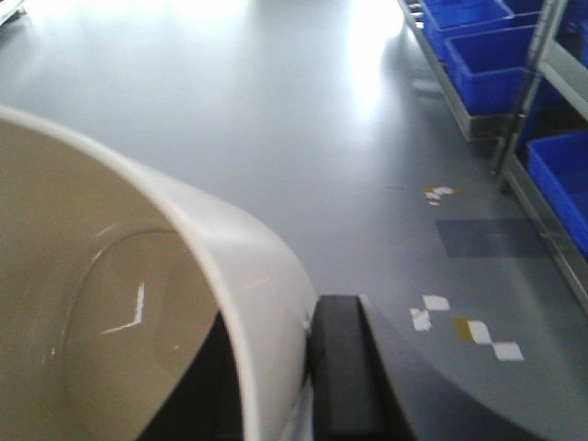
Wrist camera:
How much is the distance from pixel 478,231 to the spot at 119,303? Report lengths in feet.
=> Around 5.0 ft.
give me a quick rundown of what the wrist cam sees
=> A big, blurry cream-colored rounded object fills the lower left, right up against the lens, with a dark gripper-like part next to it at the bottom. Behind them is a smooth grey surface with a bright glare at the top and a few small white and tan patches on the right. A metal rail runs along the right edge, with blue bins beyond it.
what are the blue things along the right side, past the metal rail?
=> Blue plastic bins or crates
